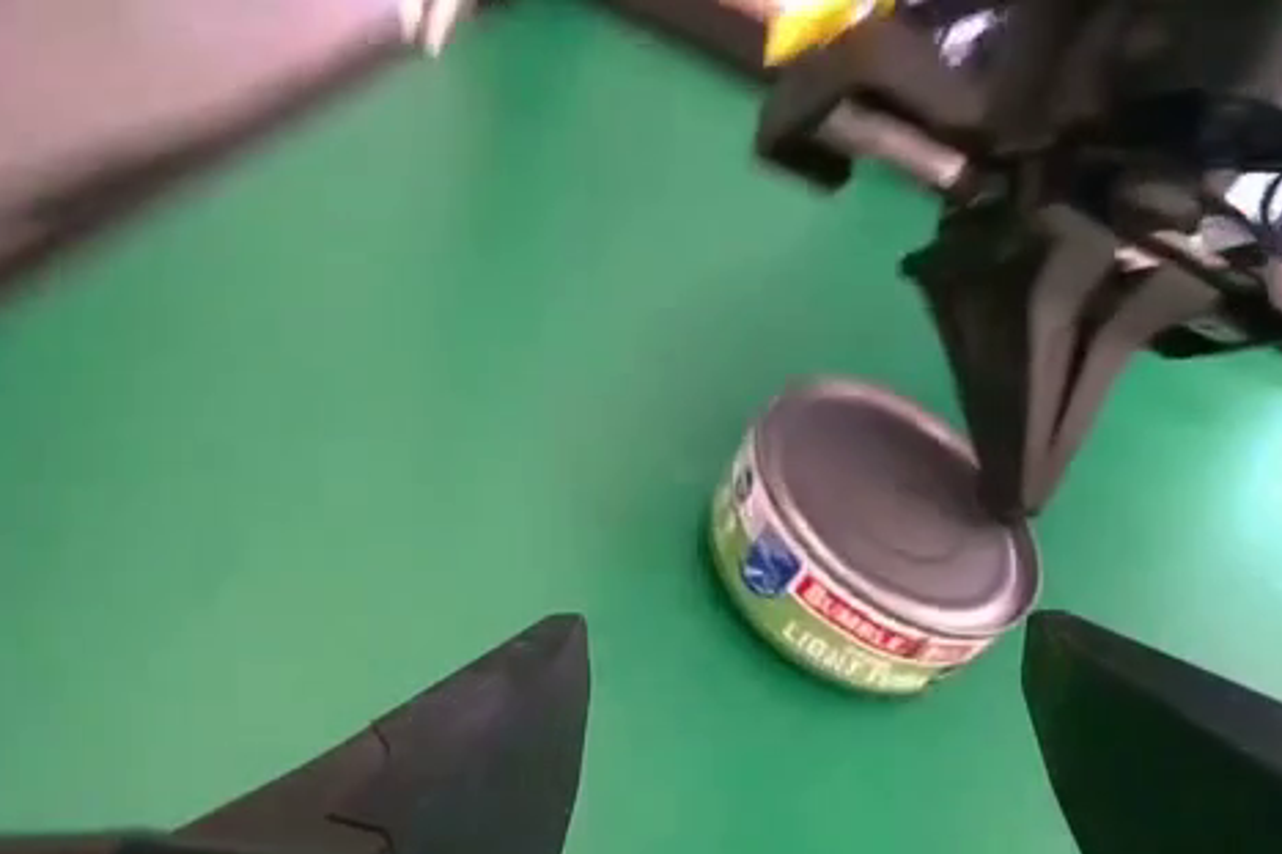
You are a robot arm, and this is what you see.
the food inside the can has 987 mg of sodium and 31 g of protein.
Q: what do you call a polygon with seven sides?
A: a heptagon
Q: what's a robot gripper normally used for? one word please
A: grasping
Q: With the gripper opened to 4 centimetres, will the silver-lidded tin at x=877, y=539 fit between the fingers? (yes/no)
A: No.
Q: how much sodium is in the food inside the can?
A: it has 987 mg of sodium.
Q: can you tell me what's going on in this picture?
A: a short round can with a silver lid and a label sits on a green surface, with a dark gripper tip touching its top and two more dark gripper fingers at the bottom of the view.
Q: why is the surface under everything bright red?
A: it's not red, the surface is green.
